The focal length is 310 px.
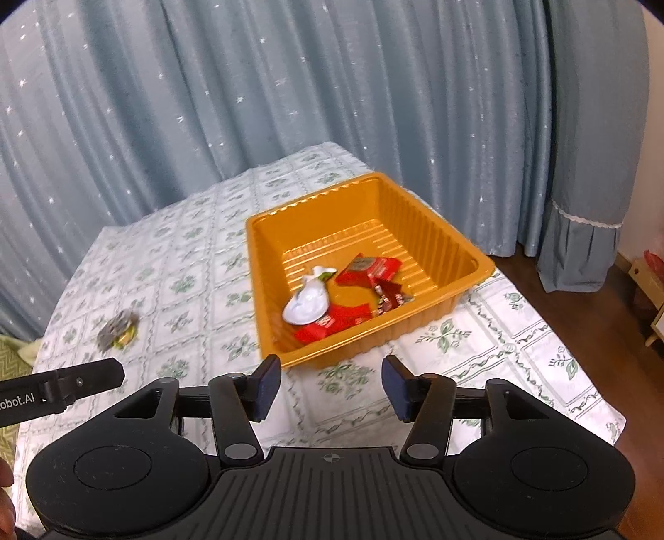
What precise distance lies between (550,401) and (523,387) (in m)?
0.030

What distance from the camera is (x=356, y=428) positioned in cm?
24.3

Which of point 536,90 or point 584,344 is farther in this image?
point 584,344

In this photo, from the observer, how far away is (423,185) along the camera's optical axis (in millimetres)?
1005

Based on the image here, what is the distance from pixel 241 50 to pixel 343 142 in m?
0.429

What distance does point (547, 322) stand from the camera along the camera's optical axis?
1.057 metres

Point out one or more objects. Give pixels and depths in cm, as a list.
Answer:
- orange tray [477, 266]: 26.0 cm
- white packet [307, 303]: 31.7 cm

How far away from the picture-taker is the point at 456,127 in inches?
38.53

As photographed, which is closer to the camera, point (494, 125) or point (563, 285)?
point (494, 125)

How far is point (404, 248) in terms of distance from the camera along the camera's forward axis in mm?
395

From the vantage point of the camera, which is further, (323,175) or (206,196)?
(206,196)

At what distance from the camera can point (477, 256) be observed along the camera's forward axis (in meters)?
0.262

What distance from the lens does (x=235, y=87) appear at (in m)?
0.716

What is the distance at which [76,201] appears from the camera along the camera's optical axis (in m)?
0.717

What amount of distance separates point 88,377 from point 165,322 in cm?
29.7

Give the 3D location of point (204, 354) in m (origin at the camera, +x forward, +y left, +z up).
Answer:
(0.351, 0.153, -0.080)

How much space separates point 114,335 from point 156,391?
0.424 m

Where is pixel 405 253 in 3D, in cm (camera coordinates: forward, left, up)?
(39.1, -9.6, 4.5)
